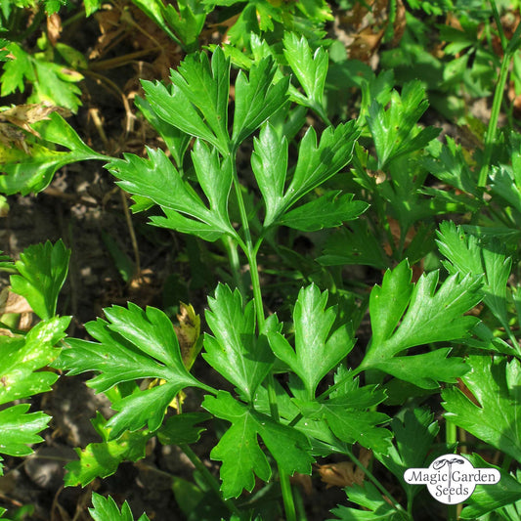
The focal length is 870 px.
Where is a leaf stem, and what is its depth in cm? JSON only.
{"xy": [494, 119], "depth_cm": 38.8}
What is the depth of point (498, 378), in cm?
33.7
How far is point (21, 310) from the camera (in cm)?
37.6
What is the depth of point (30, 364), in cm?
31.7
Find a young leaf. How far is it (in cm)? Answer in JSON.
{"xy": [131, 362], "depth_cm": 32.1}
